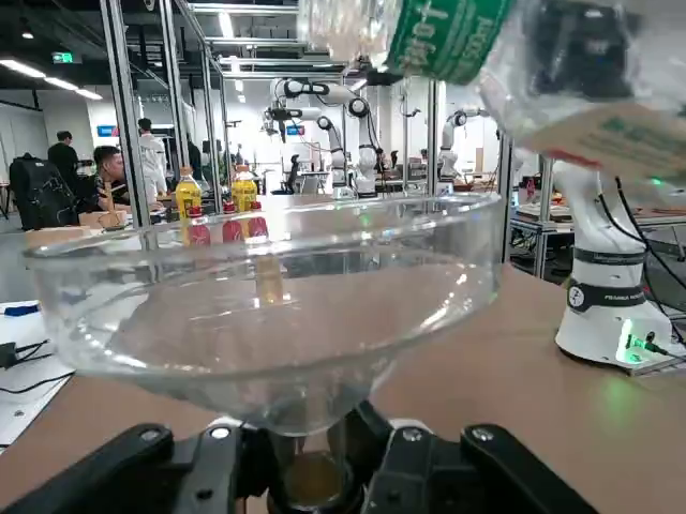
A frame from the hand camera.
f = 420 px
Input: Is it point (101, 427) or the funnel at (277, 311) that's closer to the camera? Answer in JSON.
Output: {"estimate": "funnel at (277, 311)"}
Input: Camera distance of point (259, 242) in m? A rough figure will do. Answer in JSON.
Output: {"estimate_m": 0.10}
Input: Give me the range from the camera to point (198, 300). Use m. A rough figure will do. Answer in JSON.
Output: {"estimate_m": 0.09}
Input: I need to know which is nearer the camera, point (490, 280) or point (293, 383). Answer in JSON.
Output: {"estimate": "point (293, 383)"}
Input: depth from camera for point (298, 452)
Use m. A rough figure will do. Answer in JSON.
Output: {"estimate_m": 0.12}
